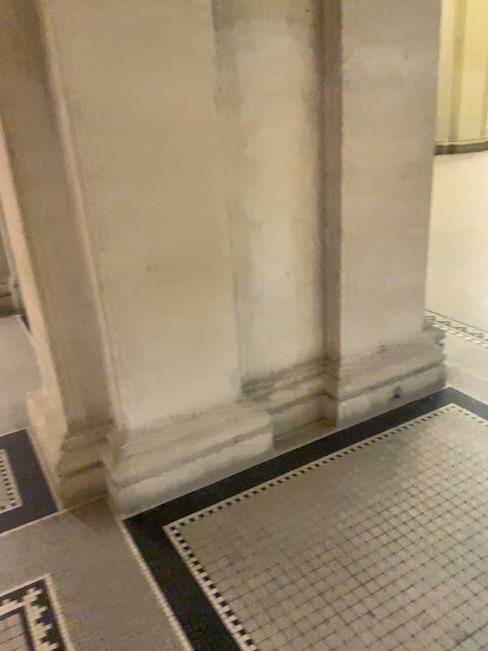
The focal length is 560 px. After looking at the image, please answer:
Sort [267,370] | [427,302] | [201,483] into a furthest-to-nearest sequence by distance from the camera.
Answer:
[427,302]
[267,370]
[201,483]

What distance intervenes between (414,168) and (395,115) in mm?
268

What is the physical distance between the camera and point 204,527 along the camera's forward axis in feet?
6.93

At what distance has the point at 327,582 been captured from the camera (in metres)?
1.84

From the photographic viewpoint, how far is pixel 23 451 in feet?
8.07

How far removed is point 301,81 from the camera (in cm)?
223

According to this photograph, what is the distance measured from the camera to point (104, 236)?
1932 mm

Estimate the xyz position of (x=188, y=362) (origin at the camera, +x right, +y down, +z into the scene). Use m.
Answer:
(-0.23, 0.15, 2.27)

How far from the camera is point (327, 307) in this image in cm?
265

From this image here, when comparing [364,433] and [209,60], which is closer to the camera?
[209,60]

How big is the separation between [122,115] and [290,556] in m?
1.60

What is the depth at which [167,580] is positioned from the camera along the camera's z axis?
189 cm

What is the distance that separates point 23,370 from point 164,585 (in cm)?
208

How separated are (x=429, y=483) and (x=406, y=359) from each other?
76cm

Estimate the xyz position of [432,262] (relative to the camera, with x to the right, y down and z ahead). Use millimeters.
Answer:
(1616, -538, 4773)

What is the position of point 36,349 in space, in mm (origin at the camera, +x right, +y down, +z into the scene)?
(-815, 93, 2189)

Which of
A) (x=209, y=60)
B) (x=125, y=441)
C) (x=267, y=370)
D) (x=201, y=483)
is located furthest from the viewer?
(x=267, y=370)

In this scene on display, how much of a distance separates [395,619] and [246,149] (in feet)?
5.67

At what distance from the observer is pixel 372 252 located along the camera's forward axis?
2605 millimetres

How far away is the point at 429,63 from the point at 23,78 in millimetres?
1685

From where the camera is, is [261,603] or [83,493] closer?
[261,603]

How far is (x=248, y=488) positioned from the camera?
231 centimetres
